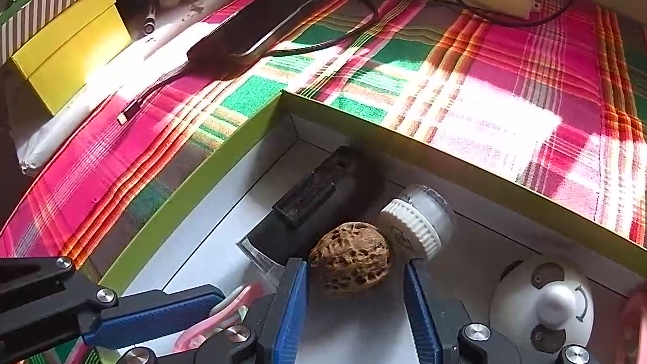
If the robot picked up the white round gadget, it would carry it to the white ribbed-cap bottle by moving it to the left in the frame.
direction to move the black torch-like light to reach the white round gadget, left or right: right
The white round gadget lies, in relation to the walnut, on the right side of it in the image.
In image terms, the vertical direction the walnut must move to reach the black torch-like light is up.
